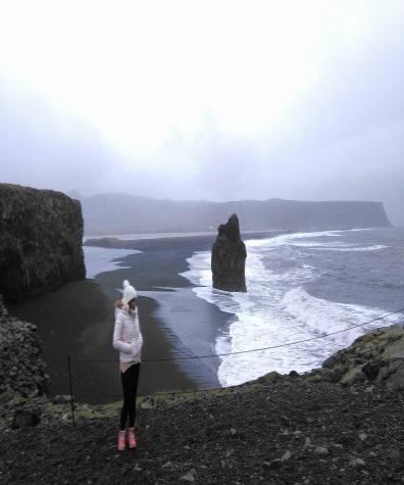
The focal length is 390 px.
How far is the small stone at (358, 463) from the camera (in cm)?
573.8
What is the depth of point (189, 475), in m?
5.717
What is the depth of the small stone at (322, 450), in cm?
616.4
